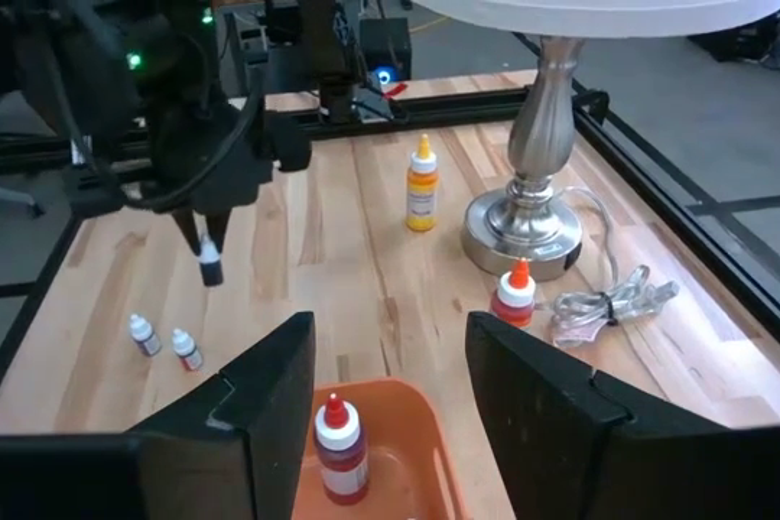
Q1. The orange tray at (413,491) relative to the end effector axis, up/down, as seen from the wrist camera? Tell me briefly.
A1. You need 22.7 centimetres down.

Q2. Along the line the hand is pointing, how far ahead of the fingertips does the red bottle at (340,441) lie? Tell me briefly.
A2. The red bottle at (340,441) is 13.2 centimetres ahead.

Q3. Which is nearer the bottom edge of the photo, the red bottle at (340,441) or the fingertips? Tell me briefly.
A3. The red bottle at (340,441) is nearer the bottom of the photo than the fingertips.

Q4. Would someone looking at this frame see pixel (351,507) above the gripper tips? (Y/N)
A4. N.

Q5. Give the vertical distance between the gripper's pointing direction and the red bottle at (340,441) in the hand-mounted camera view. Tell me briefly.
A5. It's 14.9 centimetres down.

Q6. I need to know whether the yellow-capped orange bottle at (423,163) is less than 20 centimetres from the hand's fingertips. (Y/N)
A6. N

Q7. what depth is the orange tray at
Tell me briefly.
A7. Close to 34.5 centimetres.

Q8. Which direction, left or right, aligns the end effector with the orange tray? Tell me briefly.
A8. It's right for the orange tray.

